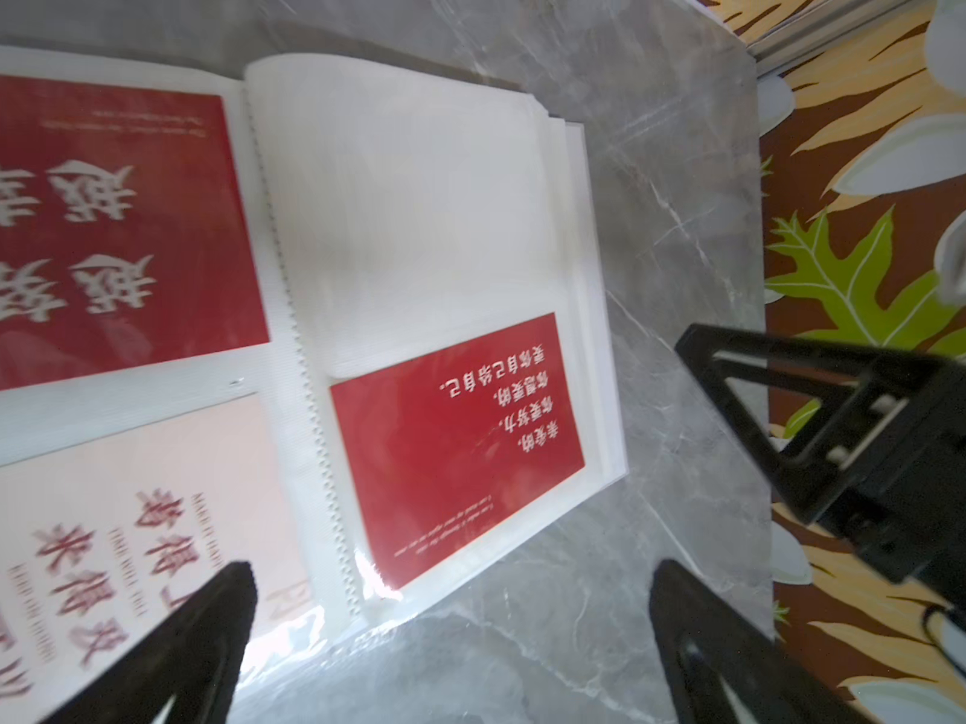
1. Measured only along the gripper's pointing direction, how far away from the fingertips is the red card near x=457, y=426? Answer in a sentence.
That'd be 4.5 in.
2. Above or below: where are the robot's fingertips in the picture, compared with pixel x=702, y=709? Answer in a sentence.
The robot's fingertips appear above pixel x=702, y=709 in the picture.
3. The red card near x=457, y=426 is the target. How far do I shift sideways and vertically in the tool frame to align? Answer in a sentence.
The gripper should go 0.2 in right and 1.5 in down.
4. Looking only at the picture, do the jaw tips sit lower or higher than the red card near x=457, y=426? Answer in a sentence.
The jaw tips are lower in the picture.
